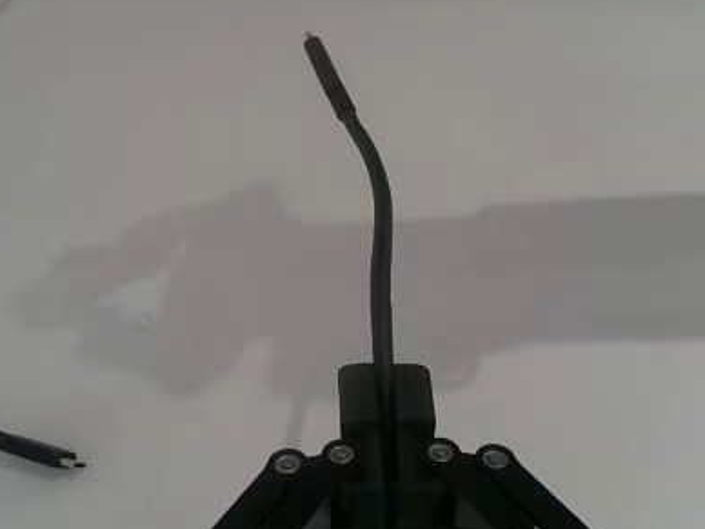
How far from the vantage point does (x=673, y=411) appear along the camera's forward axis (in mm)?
252

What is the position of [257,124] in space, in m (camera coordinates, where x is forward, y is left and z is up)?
(0.417, 0.055, 0.080)

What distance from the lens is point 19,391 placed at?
30.7 cm

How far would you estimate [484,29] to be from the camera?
43.0 cm

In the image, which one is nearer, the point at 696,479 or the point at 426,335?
the point at 696,479

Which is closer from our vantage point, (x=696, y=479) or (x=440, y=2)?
(x=696, y=479)

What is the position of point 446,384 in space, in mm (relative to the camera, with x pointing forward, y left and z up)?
(274, -36, -46)

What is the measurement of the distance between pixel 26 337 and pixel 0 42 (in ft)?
0.959

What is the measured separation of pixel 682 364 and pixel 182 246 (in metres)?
0.232

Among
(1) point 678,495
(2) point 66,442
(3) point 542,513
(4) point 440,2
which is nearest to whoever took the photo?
(3) point 542,513

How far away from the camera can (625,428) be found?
251 mm

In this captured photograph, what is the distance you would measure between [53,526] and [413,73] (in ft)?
0.968

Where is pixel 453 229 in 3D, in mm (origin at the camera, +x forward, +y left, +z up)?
(328, -46, 15)

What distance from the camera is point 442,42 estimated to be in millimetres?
429

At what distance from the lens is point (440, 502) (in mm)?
146

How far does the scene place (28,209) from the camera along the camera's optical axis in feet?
1.287

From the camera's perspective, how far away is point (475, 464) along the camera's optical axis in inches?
5.84

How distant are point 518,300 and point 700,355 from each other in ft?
0.235

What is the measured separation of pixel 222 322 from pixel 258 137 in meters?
0.133

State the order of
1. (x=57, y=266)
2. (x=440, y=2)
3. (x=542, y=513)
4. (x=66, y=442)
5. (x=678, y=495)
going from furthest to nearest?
(x=440, y=2) → (x=57, y=266) → (x=66, y=442) → (x=678, y=495) → (x=542, y=513)

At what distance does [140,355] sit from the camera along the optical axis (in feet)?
1.025

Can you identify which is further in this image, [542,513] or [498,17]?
[498,17]

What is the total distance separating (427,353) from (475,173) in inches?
4.24
